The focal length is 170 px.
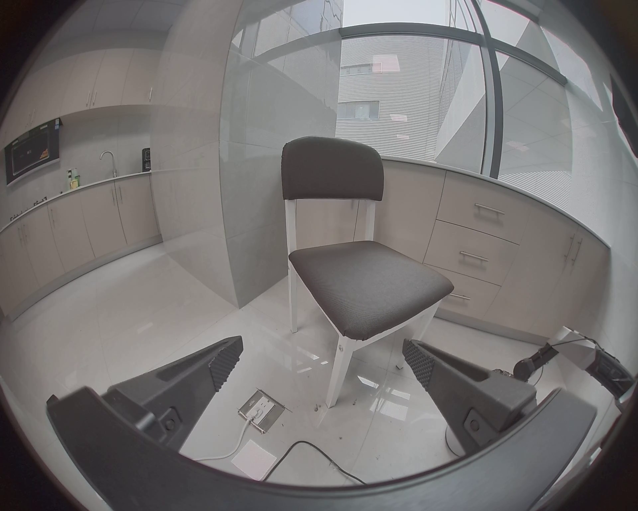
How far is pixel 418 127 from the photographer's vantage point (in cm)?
93.0

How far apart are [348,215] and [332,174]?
39.0cm

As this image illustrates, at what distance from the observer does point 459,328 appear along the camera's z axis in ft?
2.593

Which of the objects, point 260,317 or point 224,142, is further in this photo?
point 260,317

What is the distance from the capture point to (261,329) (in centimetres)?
76.4

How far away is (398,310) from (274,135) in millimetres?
899

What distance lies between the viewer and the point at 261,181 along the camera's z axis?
76.3cm

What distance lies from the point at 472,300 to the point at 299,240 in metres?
1.064

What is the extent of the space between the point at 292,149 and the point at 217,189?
0.367 metres

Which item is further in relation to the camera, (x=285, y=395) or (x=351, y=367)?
(x=351, y=367)

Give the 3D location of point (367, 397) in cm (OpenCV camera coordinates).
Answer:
(17.9, 51.7, 50.5)

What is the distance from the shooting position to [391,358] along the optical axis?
654 mm

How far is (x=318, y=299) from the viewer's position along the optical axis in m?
0.367

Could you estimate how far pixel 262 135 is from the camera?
2.181ft

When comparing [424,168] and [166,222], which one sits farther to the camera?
[166,222]

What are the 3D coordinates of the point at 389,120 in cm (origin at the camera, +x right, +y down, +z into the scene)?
(52.7, -100.1, 100.6)

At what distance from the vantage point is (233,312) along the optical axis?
0.835m

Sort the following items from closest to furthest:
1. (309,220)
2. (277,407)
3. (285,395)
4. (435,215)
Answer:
(277,407), (285,395), (435,215), (309,220)

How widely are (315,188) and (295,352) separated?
0.647 meters

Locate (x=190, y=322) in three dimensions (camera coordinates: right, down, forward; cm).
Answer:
(-66.0, 34.3, 72.2)

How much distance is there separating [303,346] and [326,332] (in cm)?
13.7

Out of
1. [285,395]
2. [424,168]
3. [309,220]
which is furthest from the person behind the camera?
[309,220]

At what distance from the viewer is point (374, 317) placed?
0.294 metres
